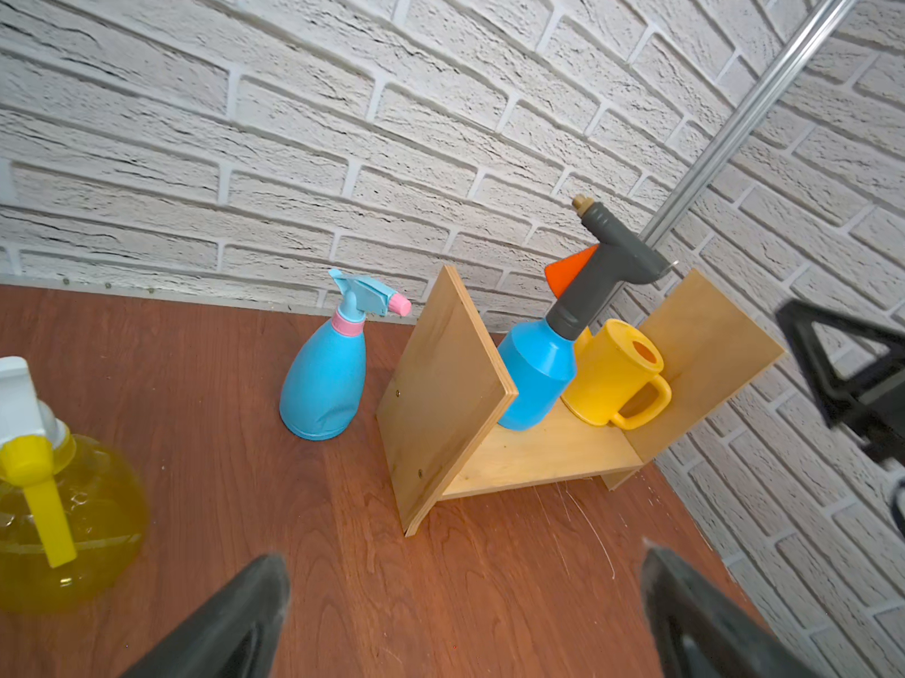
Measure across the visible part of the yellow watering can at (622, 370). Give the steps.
True size ≈ 13.3 cm
Opposite edges: (610, 422), (633, 327)
Size in pixels = sqrt((633 - 610)^2 + (422 - 327)^2) = 98 px
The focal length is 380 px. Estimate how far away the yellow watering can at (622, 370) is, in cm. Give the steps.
Depth = focal length * true size / size in pixels = 380 * 13.3 / 98 = 51.6 cm
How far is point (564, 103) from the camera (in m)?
0.53
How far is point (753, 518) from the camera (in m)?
0.64
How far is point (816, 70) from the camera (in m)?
0.58
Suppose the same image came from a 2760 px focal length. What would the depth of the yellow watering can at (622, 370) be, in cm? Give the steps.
Depth = focal length * true size / size in pixels = 2760 * 13.3 / 98 = 374.6 cm
